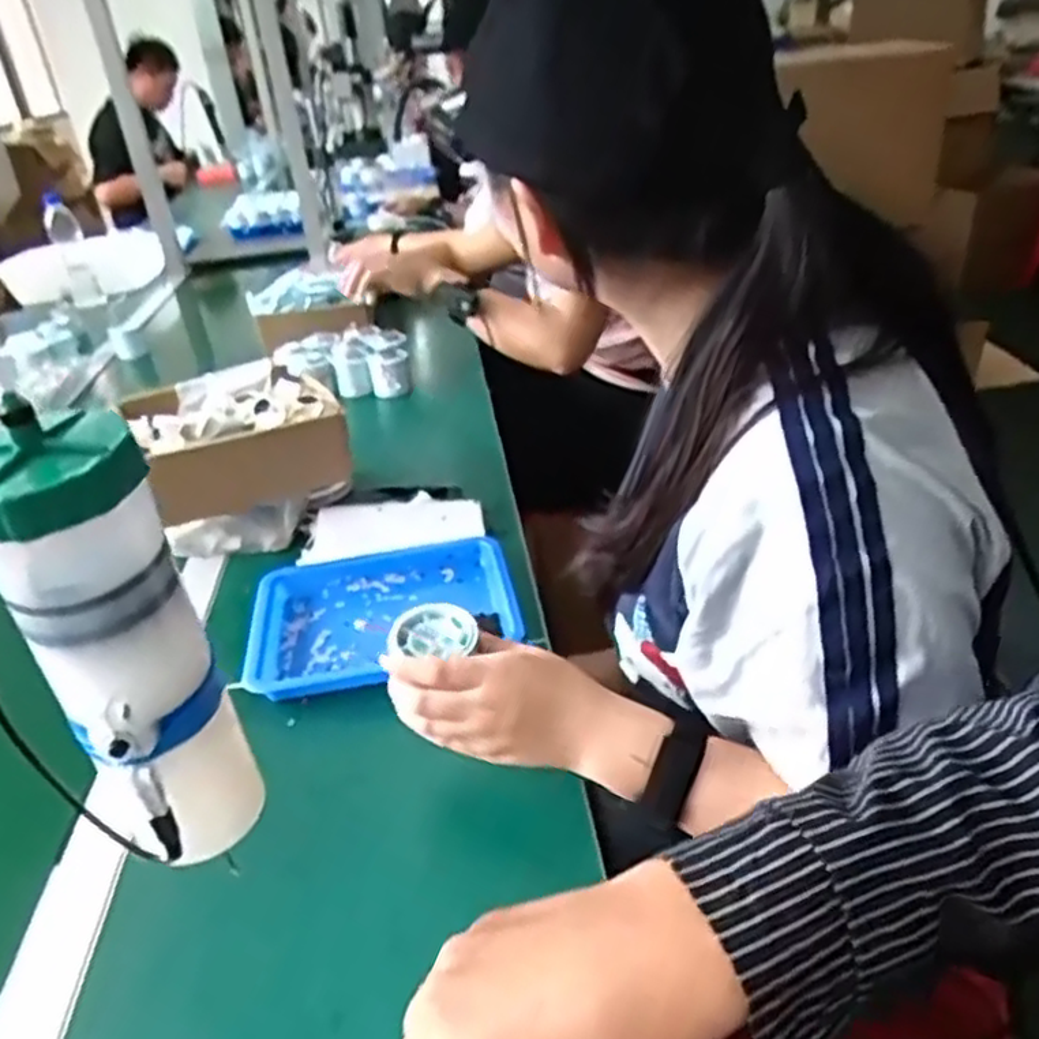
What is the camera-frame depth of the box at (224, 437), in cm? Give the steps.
Edges: (148, 467), (343, 411)
Real size parallel to the image plane ≈ 21.1 cm
Size in pixels = √((343 − 148)² + (467 − 411)²) = 203 px
Focal length ≈ 850 px
Depth = focal length × real size ÷ size in pixels = 850 × 21.1 ÷ 203 = 88.3 cm
